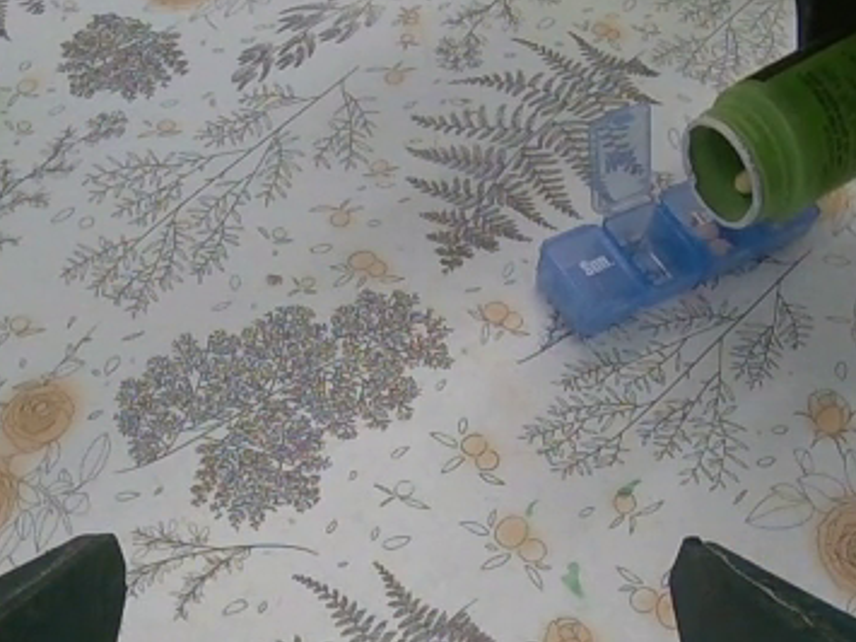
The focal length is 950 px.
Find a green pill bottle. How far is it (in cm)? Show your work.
Location: (782, 138)
Endpoints: (792, 67), (848, 179)
Apparent size = √((848 − 792)² + (179 − 67)²) = 125 px
Physical size ≈ 4.2 cm
Distance from the camera = focal length × physical size ÷ apparent size = 950 × 4.2 ÷ 125 = 31.9 cm
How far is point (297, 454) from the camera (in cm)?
34.9
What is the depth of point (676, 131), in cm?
42.6
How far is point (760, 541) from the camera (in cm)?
33.5
